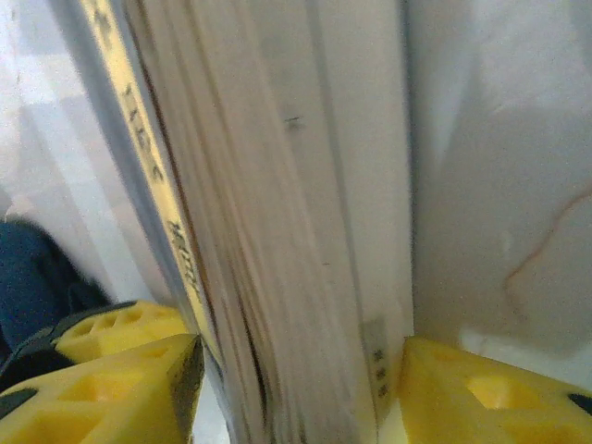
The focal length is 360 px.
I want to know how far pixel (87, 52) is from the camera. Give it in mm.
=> 144 millimetres, roughly.
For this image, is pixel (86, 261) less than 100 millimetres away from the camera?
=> No.
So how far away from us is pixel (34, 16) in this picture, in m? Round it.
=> Depth: 0.16 metres.
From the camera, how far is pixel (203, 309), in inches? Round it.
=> Depth: 3 inches.
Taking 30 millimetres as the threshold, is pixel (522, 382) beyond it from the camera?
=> Yes.
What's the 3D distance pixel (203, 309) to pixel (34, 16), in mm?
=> Straight line: 170 millimetres.
